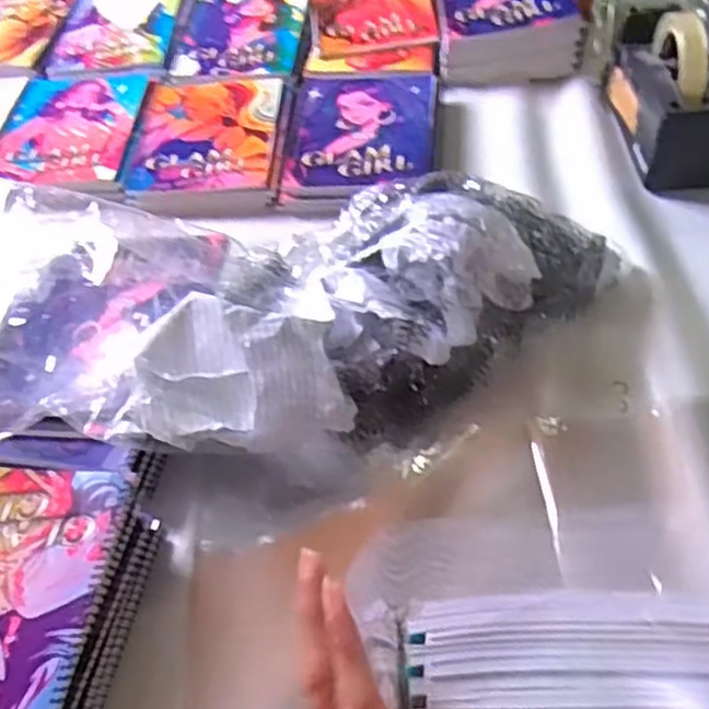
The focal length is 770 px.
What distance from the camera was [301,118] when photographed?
83.9 cm

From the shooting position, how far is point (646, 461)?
1.839 feet

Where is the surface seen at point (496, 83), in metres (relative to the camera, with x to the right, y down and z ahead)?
(0.161, -0.308, 0.887)

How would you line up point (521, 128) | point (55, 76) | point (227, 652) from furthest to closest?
point (55, 76)
point (521, 128)
point (227, 652)

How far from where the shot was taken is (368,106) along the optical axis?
839 mm

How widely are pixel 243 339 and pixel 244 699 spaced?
9.29 inches

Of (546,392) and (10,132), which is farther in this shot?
(10,132)

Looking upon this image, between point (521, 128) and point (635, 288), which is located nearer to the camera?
point (635, 288)

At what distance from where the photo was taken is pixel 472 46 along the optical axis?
86.2 centimetres

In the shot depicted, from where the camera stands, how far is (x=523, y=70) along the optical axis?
0.87m

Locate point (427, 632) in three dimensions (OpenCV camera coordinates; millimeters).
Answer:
(29, 111, 309)

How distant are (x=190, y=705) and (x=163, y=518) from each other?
0.14 metres

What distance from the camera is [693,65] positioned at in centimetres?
69.6

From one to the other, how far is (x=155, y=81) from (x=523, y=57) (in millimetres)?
423

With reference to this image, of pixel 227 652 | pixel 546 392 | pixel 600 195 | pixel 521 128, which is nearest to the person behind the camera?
pixel 227 652

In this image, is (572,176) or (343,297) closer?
(343,297)

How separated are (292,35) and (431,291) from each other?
0.50 metres

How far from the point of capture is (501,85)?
88.7 centimetres

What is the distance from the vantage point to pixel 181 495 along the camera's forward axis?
1.961 ft

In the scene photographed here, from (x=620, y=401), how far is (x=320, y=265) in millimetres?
261

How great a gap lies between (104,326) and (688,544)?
0.46 meters

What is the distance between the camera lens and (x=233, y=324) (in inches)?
21.86

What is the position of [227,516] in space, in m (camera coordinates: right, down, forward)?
(-0.099, 0.126, 0.597)
